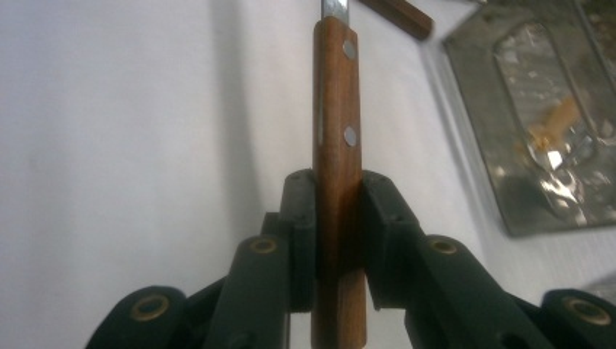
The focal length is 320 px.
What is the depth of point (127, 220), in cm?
11.3
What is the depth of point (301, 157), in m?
0.15
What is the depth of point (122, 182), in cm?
11.7
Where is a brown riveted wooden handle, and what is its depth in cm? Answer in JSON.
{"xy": [339, 314], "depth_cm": 7.9}
